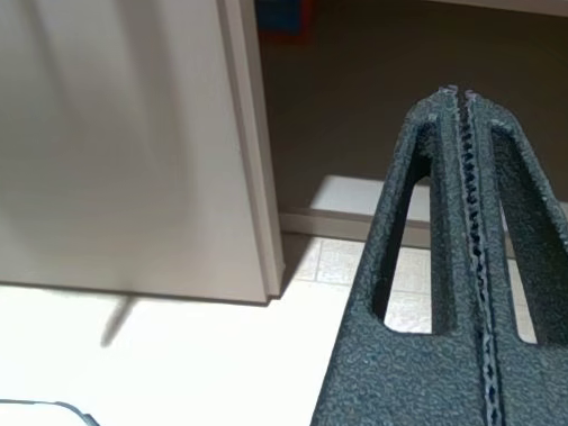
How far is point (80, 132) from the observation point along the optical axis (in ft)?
2.100

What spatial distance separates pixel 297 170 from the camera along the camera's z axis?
2.978 ft

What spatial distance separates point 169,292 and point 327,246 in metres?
0.195

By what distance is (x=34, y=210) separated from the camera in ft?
2.495

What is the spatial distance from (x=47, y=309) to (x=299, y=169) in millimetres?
333

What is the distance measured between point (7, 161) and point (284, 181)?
32.4cm

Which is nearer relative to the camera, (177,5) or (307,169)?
(177,5)

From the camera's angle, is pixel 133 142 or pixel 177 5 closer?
pixel 177 5

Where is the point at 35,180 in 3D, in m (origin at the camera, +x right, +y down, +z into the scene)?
(-0.233, -0.033, 0.715)

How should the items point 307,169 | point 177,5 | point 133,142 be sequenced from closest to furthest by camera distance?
point 177,5 < point 133,142 < point 307,169

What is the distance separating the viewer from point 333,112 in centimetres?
94.5

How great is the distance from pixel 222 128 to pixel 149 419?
373 mm

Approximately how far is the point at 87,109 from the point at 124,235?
20.1cm

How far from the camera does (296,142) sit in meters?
0.927

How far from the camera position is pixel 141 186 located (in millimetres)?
699

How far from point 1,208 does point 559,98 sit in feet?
2.251

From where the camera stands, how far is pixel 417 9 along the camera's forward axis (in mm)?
1008

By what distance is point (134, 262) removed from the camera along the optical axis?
0.826 metres

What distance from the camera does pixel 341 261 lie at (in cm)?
89.7

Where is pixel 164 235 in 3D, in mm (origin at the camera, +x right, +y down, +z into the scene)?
(-122, 22, 772)

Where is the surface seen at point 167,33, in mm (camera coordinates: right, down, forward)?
(-84, -129, 523)

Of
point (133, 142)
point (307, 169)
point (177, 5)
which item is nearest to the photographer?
point (177, 5)
